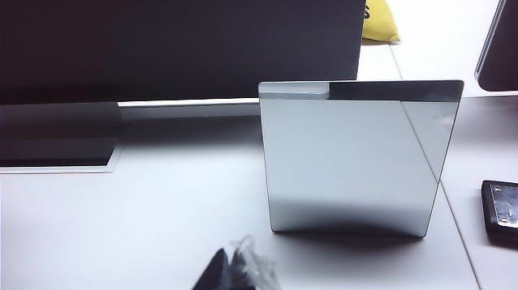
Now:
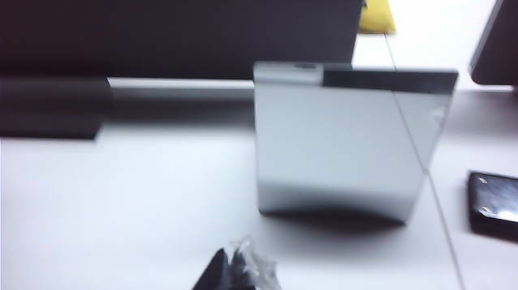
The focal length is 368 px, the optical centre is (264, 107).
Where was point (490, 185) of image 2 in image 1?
[505, 195]
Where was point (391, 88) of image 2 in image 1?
[398, 100]
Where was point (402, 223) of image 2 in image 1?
[417, 238]
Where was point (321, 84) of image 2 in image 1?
[327, 97]
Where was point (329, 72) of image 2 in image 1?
[334, 84]
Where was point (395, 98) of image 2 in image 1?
[403, 107]
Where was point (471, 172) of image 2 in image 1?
[485, 182]
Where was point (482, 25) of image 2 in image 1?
[487, 30]
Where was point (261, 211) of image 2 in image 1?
[274, 230]
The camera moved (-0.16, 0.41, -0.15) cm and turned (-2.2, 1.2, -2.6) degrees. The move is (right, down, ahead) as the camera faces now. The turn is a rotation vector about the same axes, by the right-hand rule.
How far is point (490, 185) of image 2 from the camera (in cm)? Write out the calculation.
Same point in image 1: (505, 195)
Lens distortion: small
Corrected for the turn = (505, 195) rotated by (2.2, -1.2, 2.6) degrees = (488, 190)
Shift in y = 190 − 185 = 5 px, too small to triangulate
Depth ≈ 49.6 cm
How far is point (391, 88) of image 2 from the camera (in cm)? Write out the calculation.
Same point in image 1: (398, 100)
Lens distortion: small
Corrected for the turn = (398, 100) rotated by (2.2, -1.2, 2.6) degrees = (390, 92)
Shift in y = 92 − 88 = 4 px, too small to triangulate
Depth ≈ 36.6 cm
